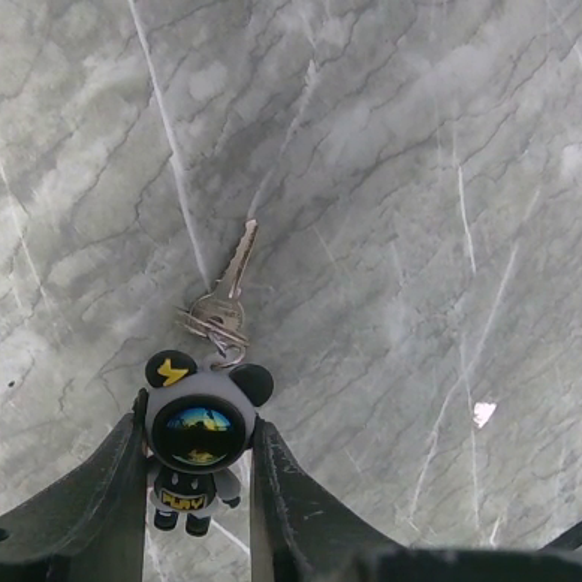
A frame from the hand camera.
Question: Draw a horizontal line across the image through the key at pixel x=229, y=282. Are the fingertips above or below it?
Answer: below

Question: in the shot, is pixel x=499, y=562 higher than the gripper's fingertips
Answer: no

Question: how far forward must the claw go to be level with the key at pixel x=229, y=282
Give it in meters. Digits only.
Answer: 0.036

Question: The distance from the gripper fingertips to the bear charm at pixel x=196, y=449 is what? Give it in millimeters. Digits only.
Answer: 16

